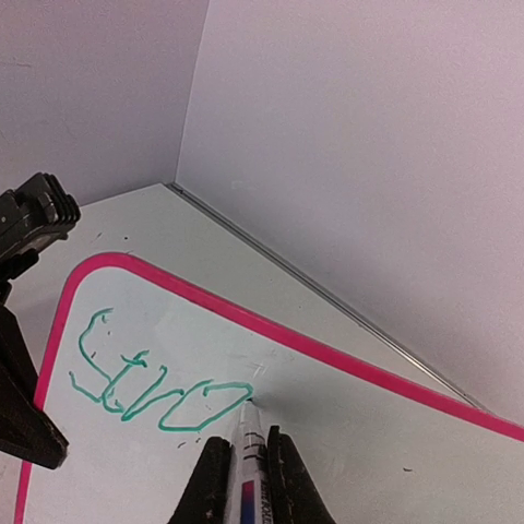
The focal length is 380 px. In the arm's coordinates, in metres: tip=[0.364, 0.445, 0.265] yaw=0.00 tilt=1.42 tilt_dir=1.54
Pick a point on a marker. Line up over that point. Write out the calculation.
Marker: pixel (248, 507)
Going straight down, the gripper lands at: (255, 450)
Offset right in the picture ≈ -0.007 m
Offset up in the picture ≈ -0.024 m
Picture right, in the arm's axes = (cos(yaw), sin(yaw)) = (cos(0.00), sin(0.00)) = (1.000, 0.000)
Picture up, in the arm's axes = (-sin(yaw), cos(yaw)) = (0.000, 1.000)
Move = offset right × picture right + offset up × picture up = -0.007 × (1.000, 0.000) + (-0.024) × (0.000, 1.000) = (-0.007, -0.024) m
New position = tip + move = (0.364, 0.445) + (-0.007, -0.024) = (0.357, 0.421) m
Distance to move = √((-0.007)² + (-0.024)²) = 0.025 m
Lined up before the move (within 0.02 m)? 0.025 ≥ 0.02, so no
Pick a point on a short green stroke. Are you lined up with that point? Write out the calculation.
Short green stroke: pixel (149, 397)
Going straight down, the gripper lands at: (255, 450)
Offset right in the picture ≈ -0.034 m
Offset up in the picture ≈ 0.041 m
Picture right, in the arm's axes = (cos(yaw), sin(yaw)) = (cos(0.00), sin(0.00)) = (1.000, 0.000)
Picture up, in the arm's axes = (-sin(yaw), cos(yaw)) = (0.000, 1.000)
Move = offset right × picture right + offset up × picture up = -0.034 × (1.000, 0.000) + 0.041 × (0.000, 1.000) = (-0.034, 0.041) m
New position = tip + move = (0.364, 0.445) + (-0.034, 0.041) = (0.330, 0.486) m
Distance to move = √((-0.034)² + 0.041²) = 0.053 m
Lined up (within 0.02 m)? 0.053 ≥ 0.02, so no
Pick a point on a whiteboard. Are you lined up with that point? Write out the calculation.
Whiteboard: pixel (153, 360)
Going straight down, the gripper lands at: (255, 450)
Offset right in the picture ≈ -0.034 m
Offset up in the picture ≈ 0.051 m
Picture right, in the arm's axes = (cos(yaw), sin(yaw)) = (cos(0.00), sin(0.00)) = (1.000, 0.000)
Picture up, in the arm's axes = (-sin(yaw), cos(yaw)) = (0.000, 1.000)
Move = offset right × picture right + offset up × picture up = -0.034 × (1.000, 0.000) + 0.051 × (0.000, 1.000) = (-0.034, 0.051) m
New position = tip + move = (0.364, 0.445) + (-0.034, 0.051) = (0.330, 0.496) m
Distance to move = √((-0.034)² + 0.051²) = 0.061 m
Lined up (within 0.02 m)? 0.061 ≥ 0.02, so no
